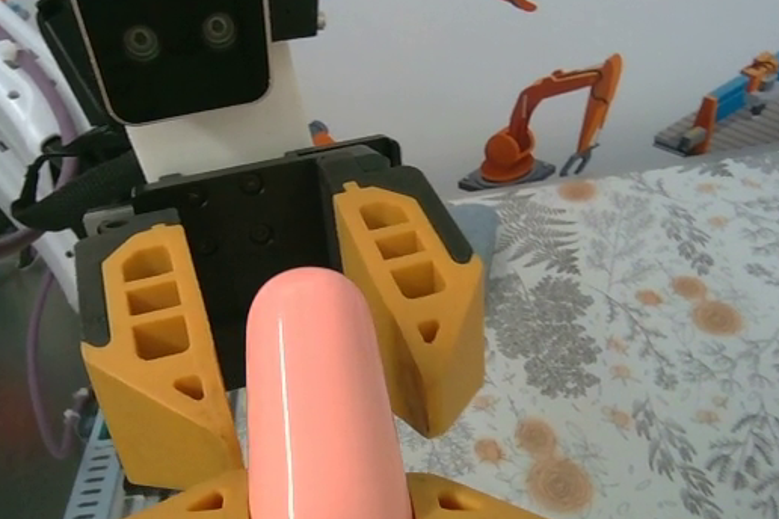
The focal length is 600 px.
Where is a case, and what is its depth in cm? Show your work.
Location: (322, 441)
Edges: (247, 465), (400, 455)
Span in pixels = √((400 − 247)² + (465 − 455)²) = 153 px
True span ≈ 2.0 cm
Depth = focal length × true span ÷ span in pixels = 600 × 2.0 ÷ 153 = 7.8 cm
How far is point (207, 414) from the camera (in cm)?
10.8
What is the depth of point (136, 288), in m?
0.129
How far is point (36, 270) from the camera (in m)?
0.749
